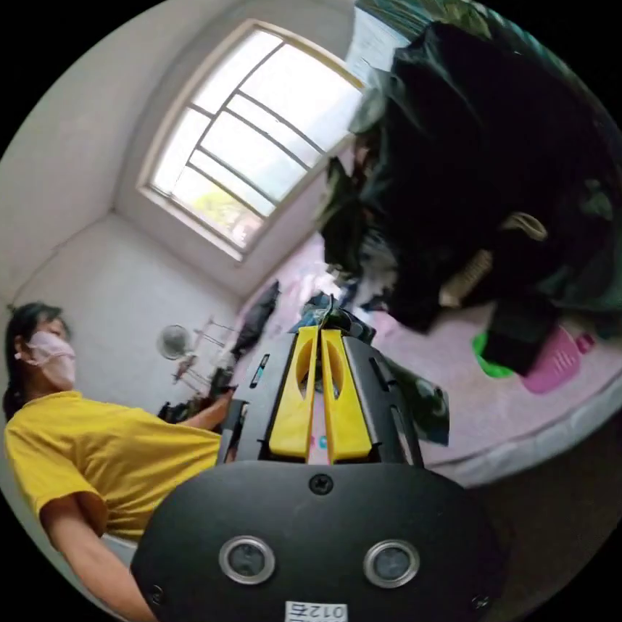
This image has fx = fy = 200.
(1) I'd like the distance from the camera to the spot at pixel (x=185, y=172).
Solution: 193.0cm
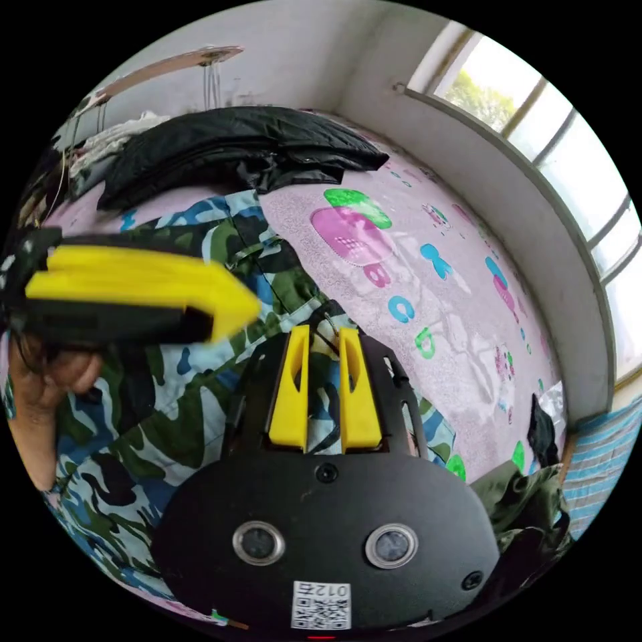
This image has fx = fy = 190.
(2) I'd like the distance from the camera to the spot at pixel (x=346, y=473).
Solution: 4.4cm
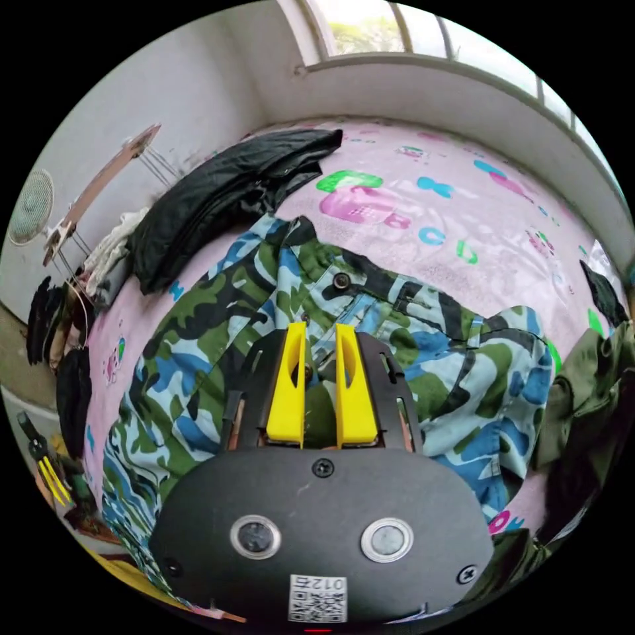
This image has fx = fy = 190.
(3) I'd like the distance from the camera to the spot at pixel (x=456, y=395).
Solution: 12.6cm
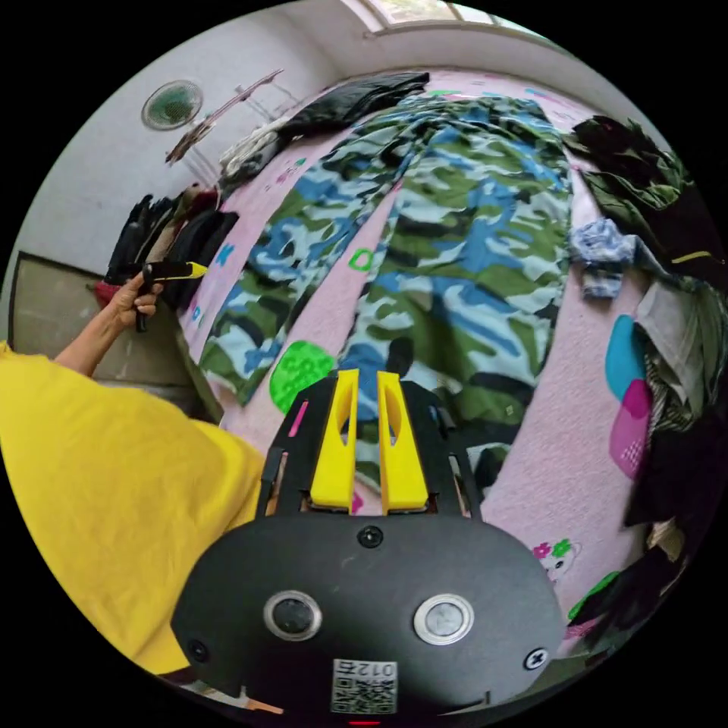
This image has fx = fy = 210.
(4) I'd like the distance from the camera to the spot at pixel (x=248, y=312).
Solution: 35.5cm
